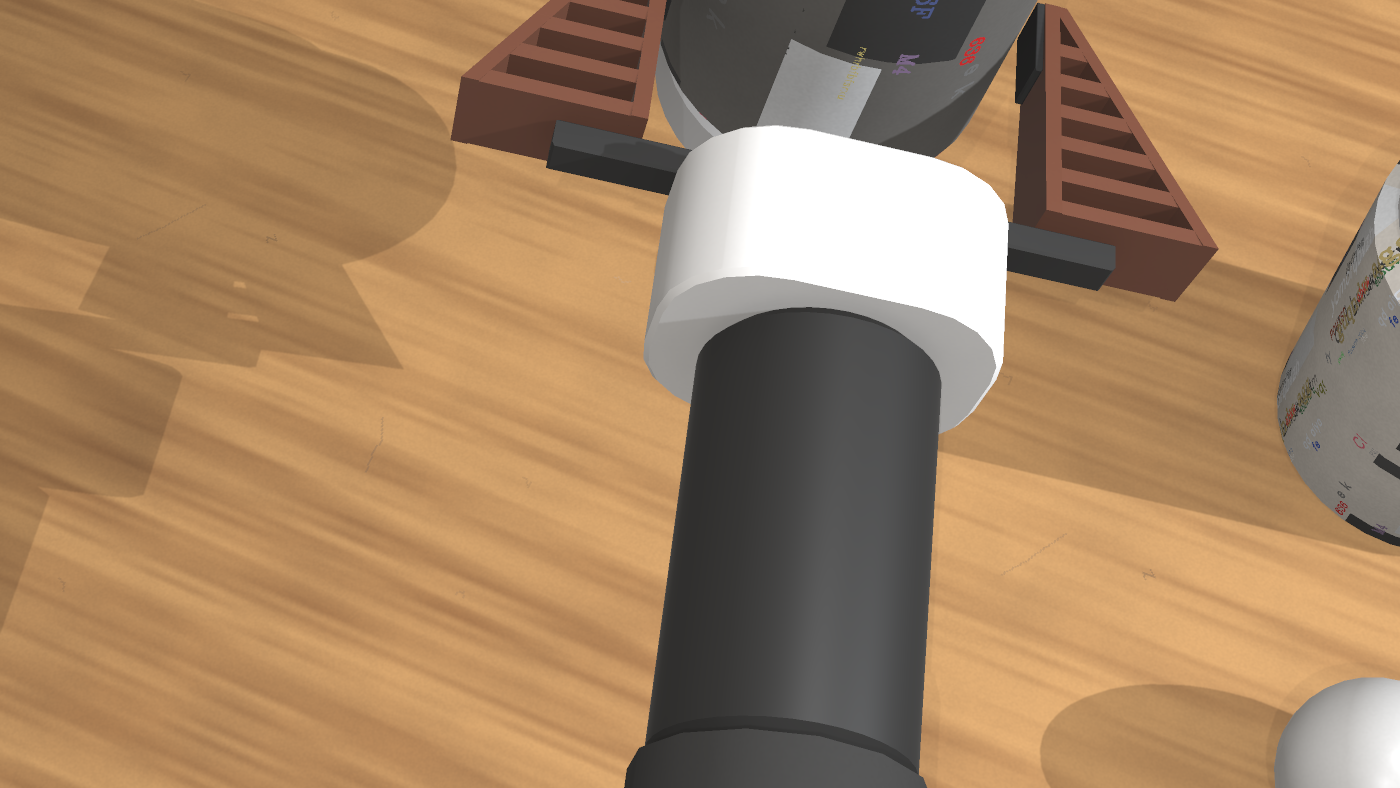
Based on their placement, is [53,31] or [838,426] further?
[53,31]

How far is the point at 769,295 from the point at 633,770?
0.084 metres

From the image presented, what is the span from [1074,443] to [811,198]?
7.01 inches

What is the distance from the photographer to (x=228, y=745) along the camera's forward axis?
17.47 inches

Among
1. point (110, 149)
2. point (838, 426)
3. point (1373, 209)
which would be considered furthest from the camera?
point (110, 149)

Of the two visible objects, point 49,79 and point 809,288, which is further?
point 49,79

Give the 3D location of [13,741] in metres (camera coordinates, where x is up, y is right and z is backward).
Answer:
(-0.081, -0.160, -0.444)

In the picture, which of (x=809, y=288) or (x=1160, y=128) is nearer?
(x=809, y=288)

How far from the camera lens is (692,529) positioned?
313 millimetres

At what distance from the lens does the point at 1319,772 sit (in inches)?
15.97

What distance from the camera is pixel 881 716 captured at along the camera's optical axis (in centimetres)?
29.3

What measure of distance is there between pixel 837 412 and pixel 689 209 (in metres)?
0.049

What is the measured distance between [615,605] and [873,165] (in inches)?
6.45

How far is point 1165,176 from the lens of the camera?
1.218ft

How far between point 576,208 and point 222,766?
174 mm

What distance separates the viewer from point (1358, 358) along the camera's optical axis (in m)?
0.428

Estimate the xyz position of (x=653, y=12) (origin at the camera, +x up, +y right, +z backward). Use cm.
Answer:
(7.3, -0.9, -36.4)

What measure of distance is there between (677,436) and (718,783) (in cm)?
20.8

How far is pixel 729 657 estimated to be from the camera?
294mm

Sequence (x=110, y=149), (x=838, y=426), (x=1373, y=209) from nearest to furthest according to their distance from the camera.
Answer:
(x=838, y=426), (x=1373, y=209), (x=110, y=149)

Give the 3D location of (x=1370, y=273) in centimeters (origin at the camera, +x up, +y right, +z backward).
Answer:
(2.6, 14.6, -41.5)

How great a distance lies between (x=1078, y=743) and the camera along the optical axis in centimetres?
44.5

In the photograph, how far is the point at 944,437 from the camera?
484mm
